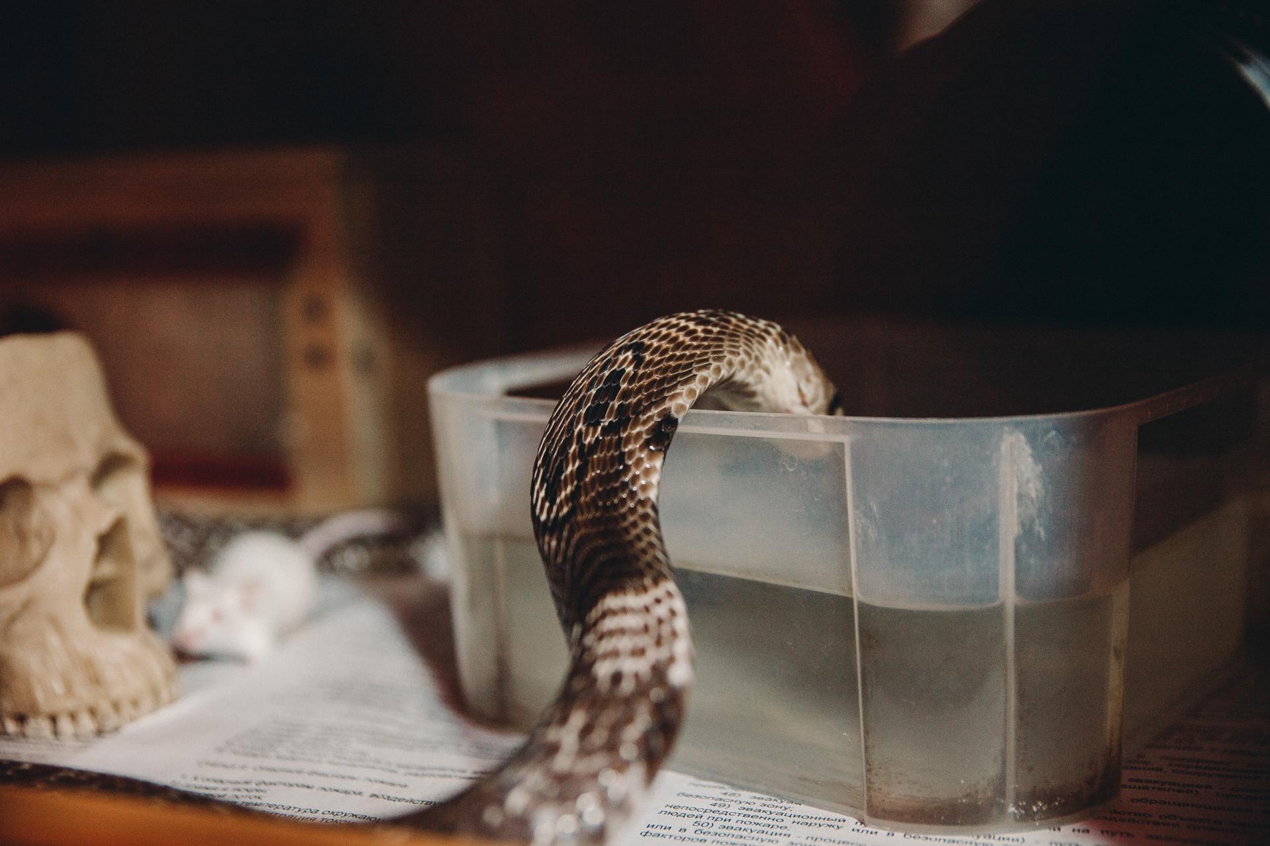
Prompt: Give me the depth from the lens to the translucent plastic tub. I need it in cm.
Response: Around 42.1cm

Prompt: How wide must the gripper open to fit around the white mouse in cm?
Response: Around 3.8cm

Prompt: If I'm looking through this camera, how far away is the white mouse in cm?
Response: Around 58.3cm

